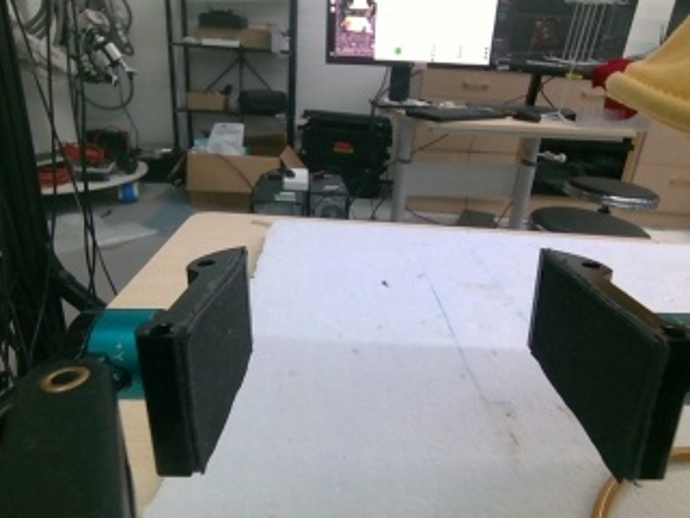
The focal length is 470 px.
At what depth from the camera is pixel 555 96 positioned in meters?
2.039

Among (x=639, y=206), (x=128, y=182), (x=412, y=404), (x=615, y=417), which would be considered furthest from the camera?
(x=128, y=182)

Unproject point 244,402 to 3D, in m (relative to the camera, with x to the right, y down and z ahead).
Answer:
(-0.048, 0.068, 0.223)

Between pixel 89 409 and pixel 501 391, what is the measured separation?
0.221 metres

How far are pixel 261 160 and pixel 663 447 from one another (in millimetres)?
2523

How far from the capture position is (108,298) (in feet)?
5.285

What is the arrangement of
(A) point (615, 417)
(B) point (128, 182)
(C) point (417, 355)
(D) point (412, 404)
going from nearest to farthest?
(A) point (615, 417), (D) point (412, 404), (C) point (417, 355), (B) point (128, 182)

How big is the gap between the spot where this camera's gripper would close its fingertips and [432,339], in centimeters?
18.1

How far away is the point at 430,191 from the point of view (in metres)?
2.024

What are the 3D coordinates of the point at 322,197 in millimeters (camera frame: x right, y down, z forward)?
(-84, -228, 1745)

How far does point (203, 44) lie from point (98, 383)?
3.106 m

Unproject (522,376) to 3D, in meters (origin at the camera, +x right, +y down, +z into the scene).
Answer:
(0.097, 0.064, 0.255)

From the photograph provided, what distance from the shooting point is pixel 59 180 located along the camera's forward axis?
234.7 centimetres

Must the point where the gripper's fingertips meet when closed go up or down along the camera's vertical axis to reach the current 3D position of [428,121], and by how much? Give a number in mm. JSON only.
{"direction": "up", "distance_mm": 429}

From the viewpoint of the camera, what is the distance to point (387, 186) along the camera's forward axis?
290.3 cm

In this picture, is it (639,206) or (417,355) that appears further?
(639,206)

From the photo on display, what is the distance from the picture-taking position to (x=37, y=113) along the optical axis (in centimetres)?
236.5

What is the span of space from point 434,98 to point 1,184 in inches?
83.36

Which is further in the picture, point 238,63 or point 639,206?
point 238,63

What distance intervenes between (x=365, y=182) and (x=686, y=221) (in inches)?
77.33

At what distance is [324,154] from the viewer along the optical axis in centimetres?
283.9

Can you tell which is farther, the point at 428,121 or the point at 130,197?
the point at 130,197

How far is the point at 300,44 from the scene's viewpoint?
2951mm

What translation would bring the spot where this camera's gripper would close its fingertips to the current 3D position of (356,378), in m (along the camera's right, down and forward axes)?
(-0.004, 0.055, 0.131)

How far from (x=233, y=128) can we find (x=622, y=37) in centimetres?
186.6

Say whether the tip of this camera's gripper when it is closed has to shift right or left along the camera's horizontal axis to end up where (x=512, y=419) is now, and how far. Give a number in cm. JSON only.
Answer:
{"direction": "right", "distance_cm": 7.0}

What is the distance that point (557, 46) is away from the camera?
69.62 inches
